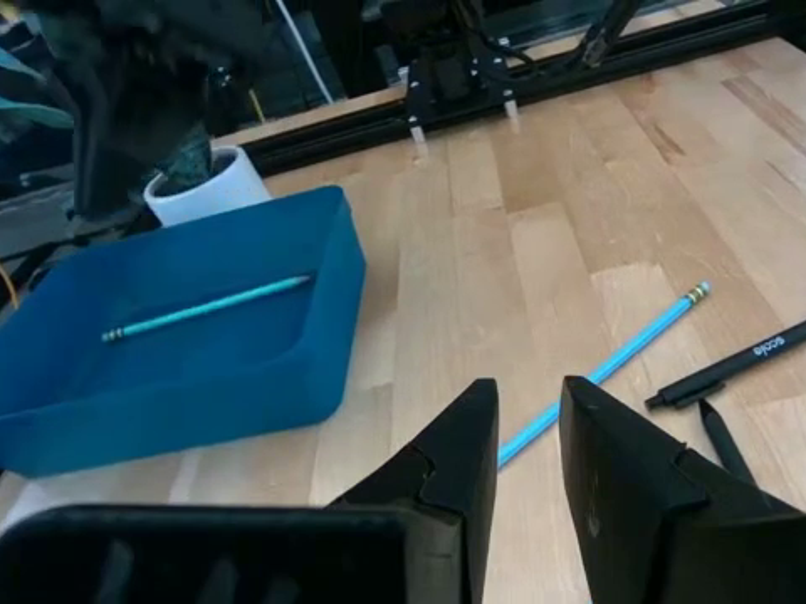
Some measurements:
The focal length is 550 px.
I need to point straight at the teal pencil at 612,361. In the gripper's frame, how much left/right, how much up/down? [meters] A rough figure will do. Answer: Shift 0.06 m to the right and 0.08 m down.
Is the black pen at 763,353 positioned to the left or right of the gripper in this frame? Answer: Right, judging by the image.
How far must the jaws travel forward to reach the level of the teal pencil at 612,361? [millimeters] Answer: The teal pencil at 612,361 is 190 mm ahead.
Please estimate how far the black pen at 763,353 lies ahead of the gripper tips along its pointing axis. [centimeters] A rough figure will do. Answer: The black pen at 763,353 is 17 cm ahead.
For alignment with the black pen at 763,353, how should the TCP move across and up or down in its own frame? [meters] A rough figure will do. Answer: In the gripper's frame, pointing the fingers straight at the black pen at 763,353 calls for a shift of 0.14 m to the right and 0.07 m down.
